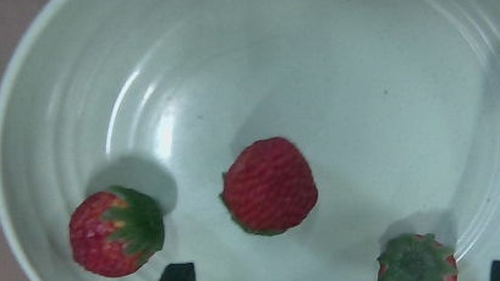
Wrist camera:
Operator: To fill a windowsill from end to end, which would you need a greater number of, the strawberry near (116, 230) or the plate near (342, 25)?
A. the plate B. the strawberry
Robot: B
Operator: For a product photo, which of the plate near (342, 25) or the strawberry near (116, 230) would fit in the smaller light tent?
A. the strawberry B. the plate
Robot: A
Operator: To centre the strawberry near (116, 230), which direction would be counterproductive to pan, left or right?
A. left B. right
Robot: B
